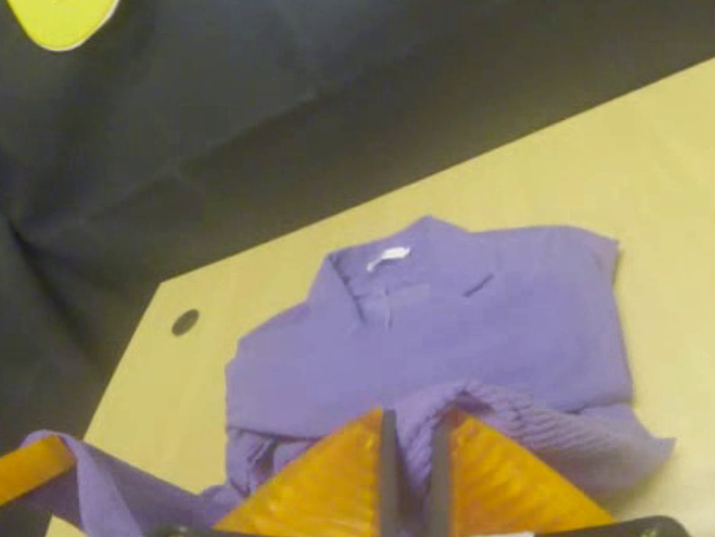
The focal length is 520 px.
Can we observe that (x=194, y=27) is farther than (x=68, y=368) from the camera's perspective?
No

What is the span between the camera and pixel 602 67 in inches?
19.50

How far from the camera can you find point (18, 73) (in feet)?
2.16

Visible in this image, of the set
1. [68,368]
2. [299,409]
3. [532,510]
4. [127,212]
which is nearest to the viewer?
[532,510]

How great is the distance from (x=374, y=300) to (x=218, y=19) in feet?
1.41

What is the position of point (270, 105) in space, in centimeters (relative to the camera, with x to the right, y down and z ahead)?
(-11.5, -23.2, 61.0)

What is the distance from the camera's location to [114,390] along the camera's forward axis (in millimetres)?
646

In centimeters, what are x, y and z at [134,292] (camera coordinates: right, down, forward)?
(-44.4, 7.0, 94.8)

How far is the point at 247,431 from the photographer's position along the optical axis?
1.359 ft

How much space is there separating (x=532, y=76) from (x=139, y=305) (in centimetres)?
85.9

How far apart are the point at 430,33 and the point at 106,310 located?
0.89m

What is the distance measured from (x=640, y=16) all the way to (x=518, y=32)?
5.90 inches

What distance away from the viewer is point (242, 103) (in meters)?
0.62

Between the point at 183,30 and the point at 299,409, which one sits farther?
the point at 183,30

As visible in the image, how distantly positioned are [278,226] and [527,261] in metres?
0.43

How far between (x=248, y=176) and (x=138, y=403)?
387 millimetres

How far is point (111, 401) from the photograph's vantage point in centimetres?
62.7

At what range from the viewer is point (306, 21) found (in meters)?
0.52

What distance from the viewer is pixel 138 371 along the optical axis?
65.2 cm

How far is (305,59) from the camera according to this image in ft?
1.82

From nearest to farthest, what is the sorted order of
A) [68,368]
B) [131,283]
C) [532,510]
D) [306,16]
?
1. [532,510]
2. [306,16]
3. [131,283]
4. [68,368]

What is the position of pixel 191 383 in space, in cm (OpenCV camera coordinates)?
(-19.6, 15.9, 56.9)

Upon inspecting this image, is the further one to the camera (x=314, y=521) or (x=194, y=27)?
(x=194, y=27)
